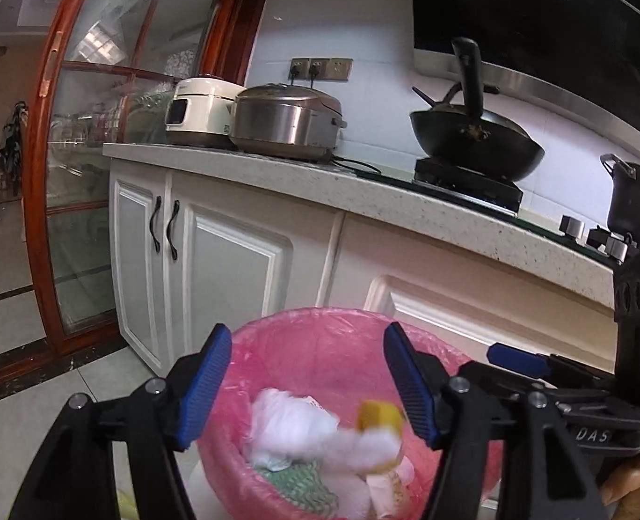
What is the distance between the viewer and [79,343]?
815mm

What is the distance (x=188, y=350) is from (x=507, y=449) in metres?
0.699

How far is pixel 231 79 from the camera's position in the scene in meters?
1.019

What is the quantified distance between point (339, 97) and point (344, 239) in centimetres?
74.4

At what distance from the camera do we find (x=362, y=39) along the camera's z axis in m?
0.789

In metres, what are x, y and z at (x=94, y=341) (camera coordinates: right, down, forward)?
(-0.920, 0.339, 0.881)

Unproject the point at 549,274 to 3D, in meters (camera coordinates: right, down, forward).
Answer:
(0.243, 0.016, 0.233)

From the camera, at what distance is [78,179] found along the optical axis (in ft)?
2.328

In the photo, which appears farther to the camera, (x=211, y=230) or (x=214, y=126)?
(x=214, y=126)

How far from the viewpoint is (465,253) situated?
0.970ft

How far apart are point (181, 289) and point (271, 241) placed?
285 mm

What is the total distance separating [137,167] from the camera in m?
0.575

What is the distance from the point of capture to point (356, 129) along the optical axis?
2.908ft

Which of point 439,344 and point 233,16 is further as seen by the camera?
point 233,16

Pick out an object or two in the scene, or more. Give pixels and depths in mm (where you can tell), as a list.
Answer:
- wood-framed glass door [76,183]
- wok [473,141]: 408 mm
- yellow sponge [380,414]
- crumpled white plastic bag [295,421]: 221 mm
- pink liner [323,337]: 289 mm

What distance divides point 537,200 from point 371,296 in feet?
2.273

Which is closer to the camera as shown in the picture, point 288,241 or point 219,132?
point 288,241

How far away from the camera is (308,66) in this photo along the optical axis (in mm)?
901
